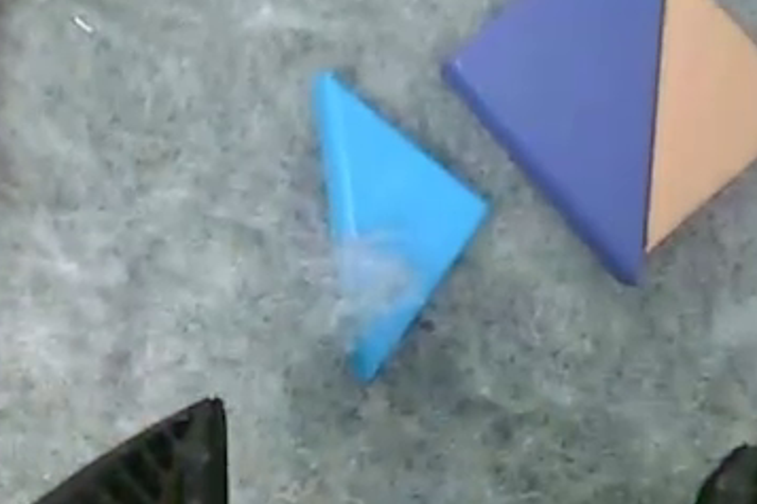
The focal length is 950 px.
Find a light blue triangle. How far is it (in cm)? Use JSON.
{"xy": [391, 217], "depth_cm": 14.7}
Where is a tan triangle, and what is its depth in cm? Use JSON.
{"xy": [717, 102], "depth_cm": 15.1}
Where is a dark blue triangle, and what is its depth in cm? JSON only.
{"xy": [582, 81], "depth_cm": 15.0}
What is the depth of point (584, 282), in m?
0.159
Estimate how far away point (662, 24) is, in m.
0.150
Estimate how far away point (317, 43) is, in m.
0.154
